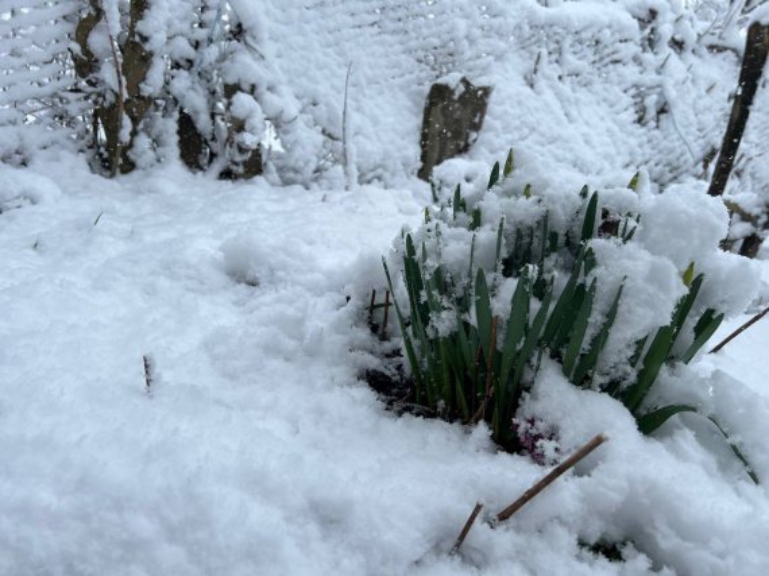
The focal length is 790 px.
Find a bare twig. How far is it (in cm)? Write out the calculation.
Pixel: (346, 135)
Edge pixels: (347, 189), (350, 62)
Size in pixels = sqrt((350 - 347)^2 + (189 - 62)^2) = 127 px
Actual size: about 27.8 cm
Depth = focal length * actual size / size in pixels = 790 * 27.8 / 127 = 172.9 cm
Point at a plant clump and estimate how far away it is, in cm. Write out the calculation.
Pixel: (529, 309)
Edge pixels: (386, 271), (696, 352)
Size in pixels = sqrt((696 - 386)^2 + (352 - 271)^2) = 320 px
Actual size: about 32.5 cm
Depth = focal length * actual size / size in pixels = 790 * 32.5 / 320 = 80.2 cm
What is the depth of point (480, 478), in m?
0.730
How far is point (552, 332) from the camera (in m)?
0.787
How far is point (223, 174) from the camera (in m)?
1.556
